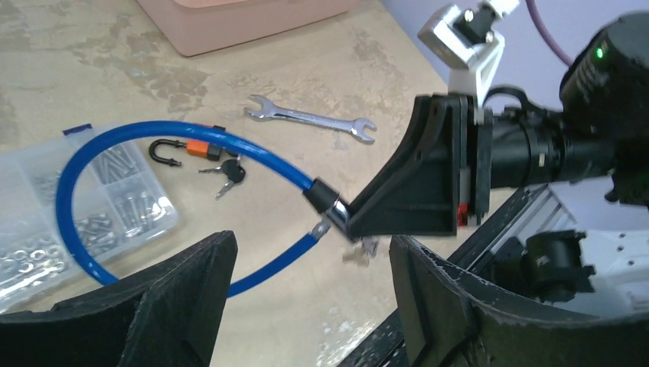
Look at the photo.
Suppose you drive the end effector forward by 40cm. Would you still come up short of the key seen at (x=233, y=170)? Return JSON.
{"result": false}
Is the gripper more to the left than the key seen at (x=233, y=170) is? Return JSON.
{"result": false}
